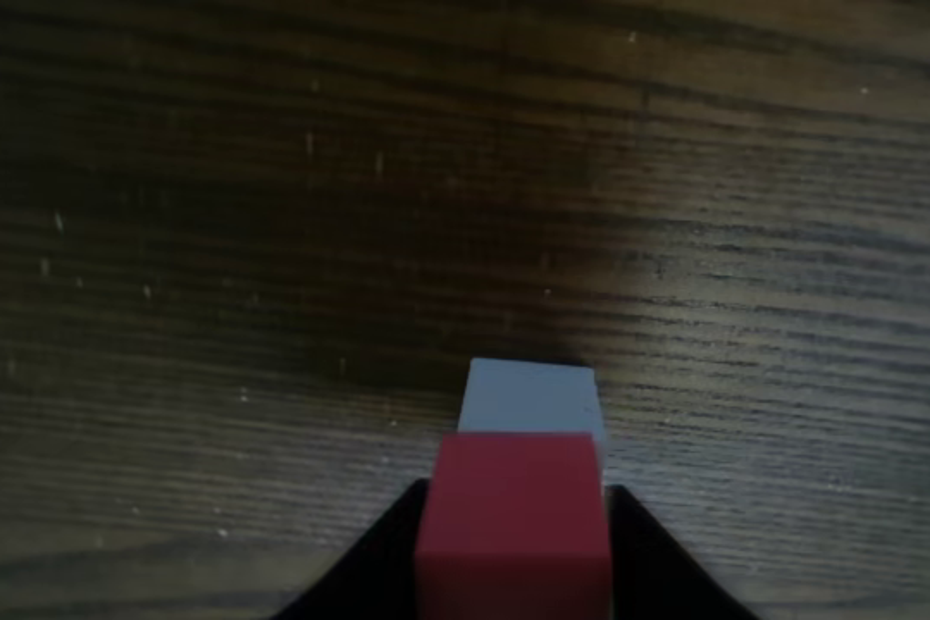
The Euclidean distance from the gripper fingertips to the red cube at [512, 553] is 2.6 centimetres.
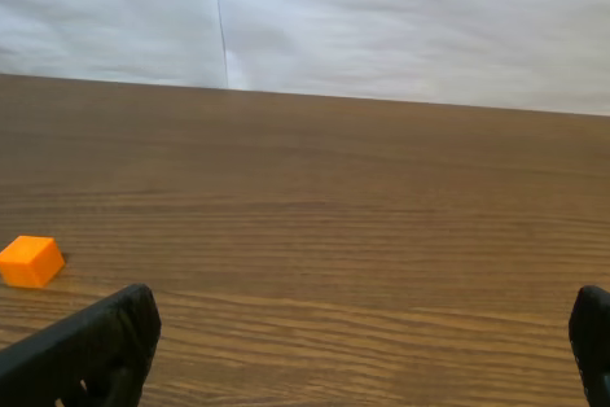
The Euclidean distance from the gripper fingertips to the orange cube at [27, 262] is 31.1 centimetres.
